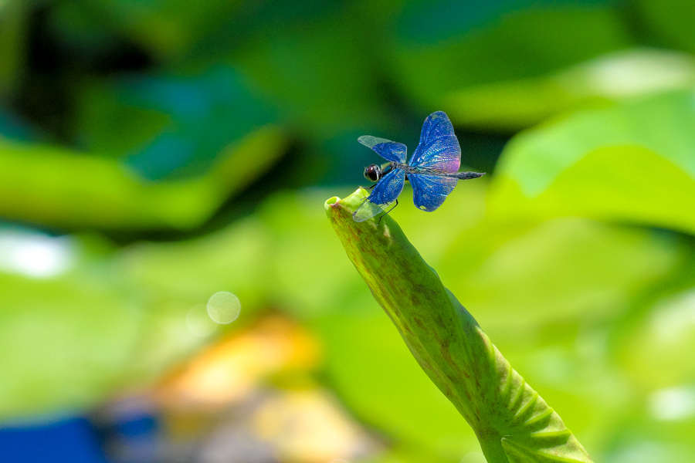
Judging by eye, the blue dragonfly seen at x=418, y=171 is 26.7 cm from the camera.
Looking through the camera, point x=485, y=360 is about 26.0 cm away.
The distance between the lens and point x=651, y=177 is 36.1 cm.
Measured from the camera, point x=433, y=319 is 25.6 cm away.
The Euclidean distance from the blue dragonfly seen at x=418, y=171 to point x=485, y=360 measures 5.9 cm.
From the lens, point x=609, y=152 is about 37.3 cm away.
The vector from point x=651, y=177 to point x=433, y=319 has a length of 15.2 cm.
